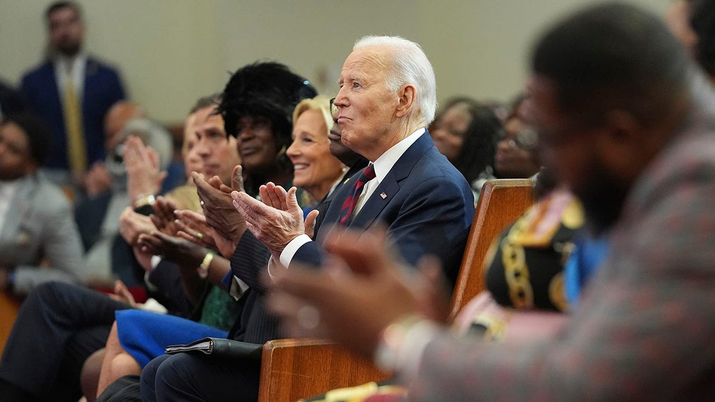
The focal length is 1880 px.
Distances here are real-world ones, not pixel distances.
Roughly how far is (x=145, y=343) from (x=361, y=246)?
318 centimetres

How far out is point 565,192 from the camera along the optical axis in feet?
8.36

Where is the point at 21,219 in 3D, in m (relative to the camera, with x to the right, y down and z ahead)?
(-1.41, 0.08, 7.89)

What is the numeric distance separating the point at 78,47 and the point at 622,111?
10.8m

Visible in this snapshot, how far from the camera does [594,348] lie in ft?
6.09

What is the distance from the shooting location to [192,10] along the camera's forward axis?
505 inches

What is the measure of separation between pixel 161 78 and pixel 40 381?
23.4 ft

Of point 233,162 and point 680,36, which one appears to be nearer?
point 680,36

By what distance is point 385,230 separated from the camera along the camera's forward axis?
439cm

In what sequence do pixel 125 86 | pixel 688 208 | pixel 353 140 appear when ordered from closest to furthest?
1. pixel 688 208
2. pixel 353 140
3. pixel 125 86

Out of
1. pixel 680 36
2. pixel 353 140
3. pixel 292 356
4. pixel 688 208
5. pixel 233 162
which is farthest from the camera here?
pixel 233 162

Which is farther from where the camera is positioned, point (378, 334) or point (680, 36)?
point (680, 36)

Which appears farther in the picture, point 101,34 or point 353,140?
point 101,34

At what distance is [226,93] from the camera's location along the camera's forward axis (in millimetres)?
6051

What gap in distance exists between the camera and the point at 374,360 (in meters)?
2.15

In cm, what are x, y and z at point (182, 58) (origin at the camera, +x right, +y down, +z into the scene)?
(-121, -98, 1296)

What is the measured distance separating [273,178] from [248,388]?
1679mm

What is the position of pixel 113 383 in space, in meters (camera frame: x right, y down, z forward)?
(-0.67, 0.50, 5.18)

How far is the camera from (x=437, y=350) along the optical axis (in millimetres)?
2035

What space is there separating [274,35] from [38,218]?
4564 millimetres

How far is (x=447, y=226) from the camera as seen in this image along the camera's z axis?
4.34m

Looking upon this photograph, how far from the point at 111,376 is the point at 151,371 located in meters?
0.77

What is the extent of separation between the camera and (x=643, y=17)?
2.02 metres
